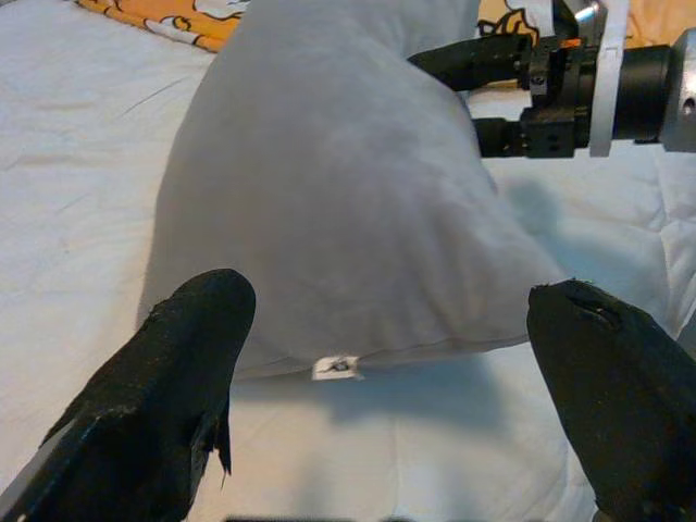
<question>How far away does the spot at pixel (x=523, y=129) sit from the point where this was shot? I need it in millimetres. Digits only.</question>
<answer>246</answer>
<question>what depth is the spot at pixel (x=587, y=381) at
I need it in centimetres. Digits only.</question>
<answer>7.9</answer>
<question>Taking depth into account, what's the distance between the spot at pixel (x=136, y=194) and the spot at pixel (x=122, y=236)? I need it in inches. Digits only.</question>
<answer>2.3</answer>
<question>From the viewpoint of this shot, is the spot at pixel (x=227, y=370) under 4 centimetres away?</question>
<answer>nope</answer>
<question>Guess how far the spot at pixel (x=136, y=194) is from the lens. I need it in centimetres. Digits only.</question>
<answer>43.6</answer>
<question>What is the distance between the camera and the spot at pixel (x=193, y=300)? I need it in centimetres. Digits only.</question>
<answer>8.2</answer>
